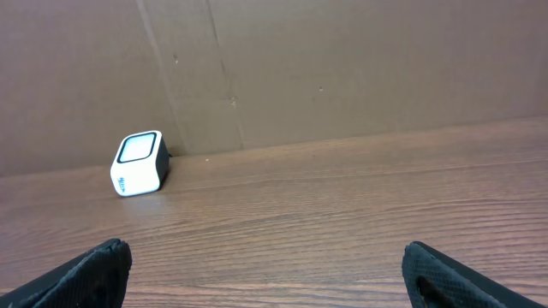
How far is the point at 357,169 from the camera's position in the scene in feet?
1.594

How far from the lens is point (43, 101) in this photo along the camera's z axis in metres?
0.682

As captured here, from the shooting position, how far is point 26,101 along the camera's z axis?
68.9cm

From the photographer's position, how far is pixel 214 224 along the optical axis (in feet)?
1.371

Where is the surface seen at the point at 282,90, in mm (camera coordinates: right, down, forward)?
(23, -134, 593)

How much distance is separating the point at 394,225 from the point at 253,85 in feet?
1.287

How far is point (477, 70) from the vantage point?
20.83 inches

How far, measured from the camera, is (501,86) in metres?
0.535

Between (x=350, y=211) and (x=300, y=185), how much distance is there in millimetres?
109

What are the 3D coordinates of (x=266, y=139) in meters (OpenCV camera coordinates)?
(-0.011, -0.032, 0.645)

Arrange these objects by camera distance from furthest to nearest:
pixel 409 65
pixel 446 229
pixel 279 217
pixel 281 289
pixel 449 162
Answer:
pixel 409 65
pixel 449 162
pixel 279 217
pixel 446 229
pixel 281 289

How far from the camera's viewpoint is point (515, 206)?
34.4cm

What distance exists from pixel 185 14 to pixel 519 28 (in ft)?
2.032

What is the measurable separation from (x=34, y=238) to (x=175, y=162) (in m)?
0.285

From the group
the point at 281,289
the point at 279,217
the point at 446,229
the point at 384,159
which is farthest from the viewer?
the point at 384,159

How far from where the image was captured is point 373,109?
58.5 cm

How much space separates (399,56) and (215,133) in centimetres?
42.4

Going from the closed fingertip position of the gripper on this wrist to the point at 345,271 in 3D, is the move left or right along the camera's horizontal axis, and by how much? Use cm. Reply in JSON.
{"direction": "right", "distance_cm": 8.1}

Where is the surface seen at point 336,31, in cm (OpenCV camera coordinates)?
(12.4, -23.4, 53.1)

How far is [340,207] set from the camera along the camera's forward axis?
402 mm

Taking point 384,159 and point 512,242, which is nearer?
point 512,242

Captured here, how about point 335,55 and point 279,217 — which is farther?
point 335,55

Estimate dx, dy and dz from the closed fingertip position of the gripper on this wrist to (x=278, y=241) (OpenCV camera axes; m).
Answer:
(0.010, 0.081, 0.267)

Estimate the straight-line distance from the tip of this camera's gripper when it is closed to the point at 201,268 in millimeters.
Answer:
285

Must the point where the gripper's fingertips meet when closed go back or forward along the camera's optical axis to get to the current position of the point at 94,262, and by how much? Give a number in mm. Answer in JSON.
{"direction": "back", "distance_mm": 19}

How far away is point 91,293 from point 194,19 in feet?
1.890

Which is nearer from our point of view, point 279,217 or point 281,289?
point 281,289
